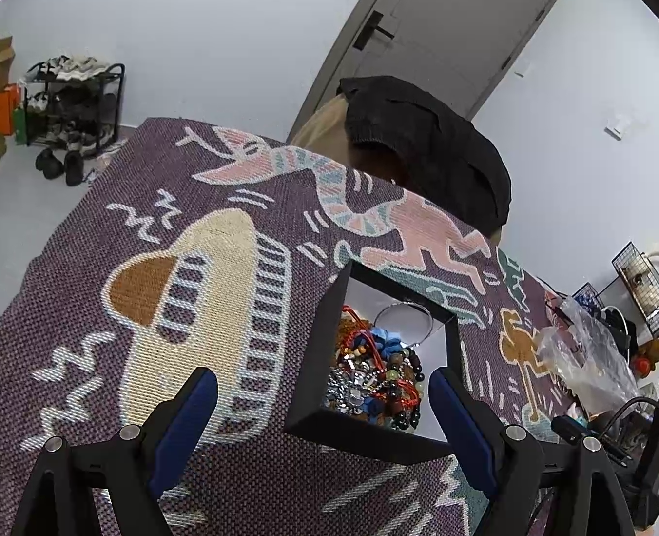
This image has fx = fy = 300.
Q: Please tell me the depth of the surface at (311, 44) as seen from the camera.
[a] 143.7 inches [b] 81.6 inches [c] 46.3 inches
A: c
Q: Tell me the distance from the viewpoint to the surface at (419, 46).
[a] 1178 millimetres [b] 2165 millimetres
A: a
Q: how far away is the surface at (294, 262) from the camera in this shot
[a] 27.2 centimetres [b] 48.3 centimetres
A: a
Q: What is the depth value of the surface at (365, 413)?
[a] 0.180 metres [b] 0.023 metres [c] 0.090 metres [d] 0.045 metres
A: a
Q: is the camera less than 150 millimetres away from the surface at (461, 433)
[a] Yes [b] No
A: a
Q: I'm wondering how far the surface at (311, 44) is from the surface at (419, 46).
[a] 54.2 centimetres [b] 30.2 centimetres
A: a
